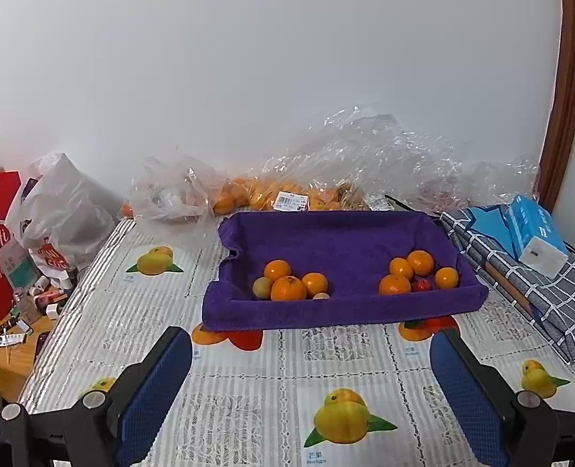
**How much farther into the scene does pixel (205,110) lie than pixel (395,260)? Give it in inches. Reply in plain English.**
In this image, pixel (205,110) is behind pixel (395,260) by roughly 6.5 in.

**Using depth, how far is pixel (118,228) from pixel (248,219)? Give it in inches. Reply in plain English.**
The 3D distance between pixel (118,228) and pixel (248,219) comes to 9.9 in.

**Pixel (226,45) and pixel (353,431): which of them is farther from the lens? Reply in plain English.**
Seen from the camera, of pixel (226,45) and pixel (353,431) the further one is pixel (226,45).

**Say the depth of pixel (248,219). Give it in inches. Reply in plain English.**
As far as I can tell, pixel (248,219) is 20.6 in from the camera.

